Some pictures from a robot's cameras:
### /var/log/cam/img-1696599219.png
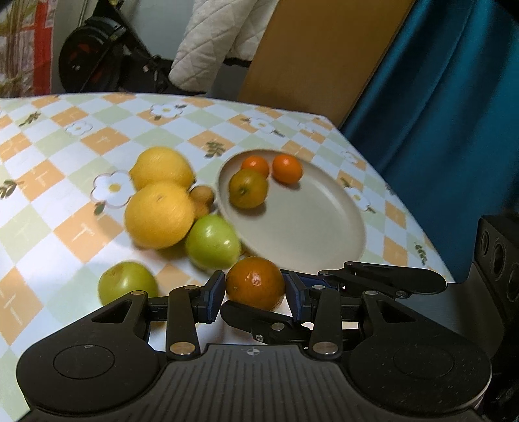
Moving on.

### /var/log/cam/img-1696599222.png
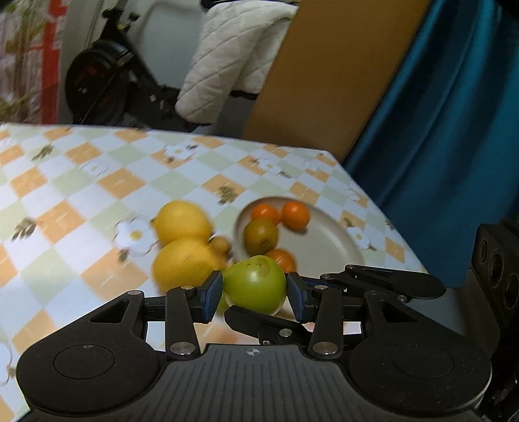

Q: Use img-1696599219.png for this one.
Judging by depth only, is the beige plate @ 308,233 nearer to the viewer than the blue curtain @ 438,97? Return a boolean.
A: True
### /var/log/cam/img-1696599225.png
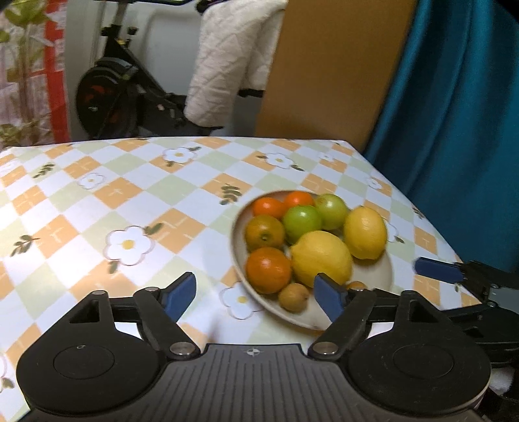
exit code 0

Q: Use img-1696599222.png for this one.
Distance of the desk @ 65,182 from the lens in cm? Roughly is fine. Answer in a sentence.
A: That's 26 centimetres.
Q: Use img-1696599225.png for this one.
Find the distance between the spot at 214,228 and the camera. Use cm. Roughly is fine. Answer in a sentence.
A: The camera is 28 centimetres from the spot at 214,228.
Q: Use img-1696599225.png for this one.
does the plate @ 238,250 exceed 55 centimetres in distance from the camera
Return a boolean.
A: False
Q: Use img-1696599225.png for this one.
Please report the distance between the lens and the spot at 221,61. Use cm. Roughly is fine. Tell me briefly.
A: 63 centimetres or so.
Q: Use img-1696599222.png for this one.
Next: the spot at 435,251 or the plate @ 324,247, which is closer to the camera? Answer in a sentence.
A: The plate @ 324,247 is the nearer one.
